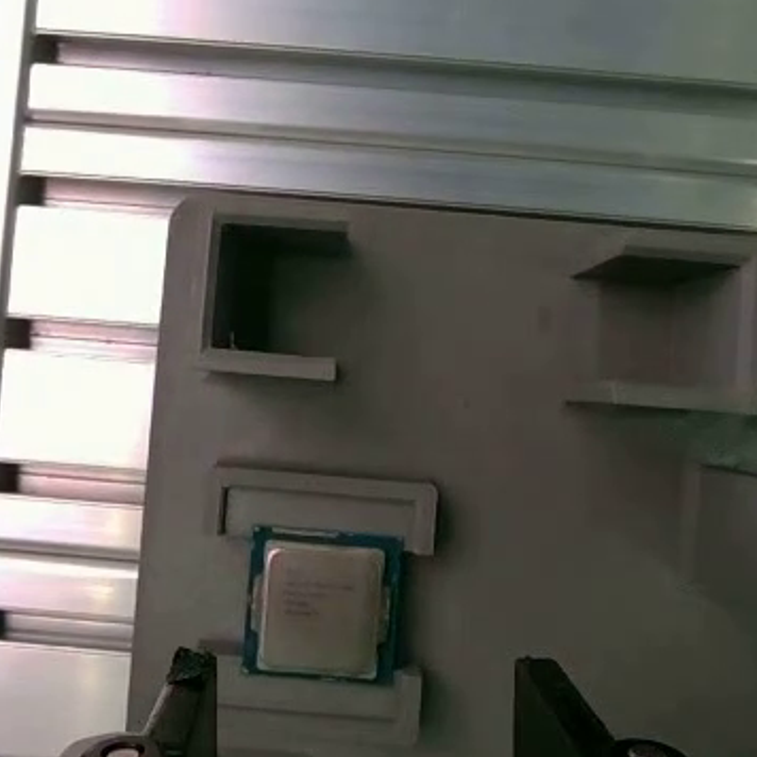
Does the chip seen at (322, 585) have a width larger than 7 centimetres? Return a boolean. False
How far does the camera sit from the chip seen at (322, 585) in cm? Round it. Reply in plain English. 21 centimetres from the camera.
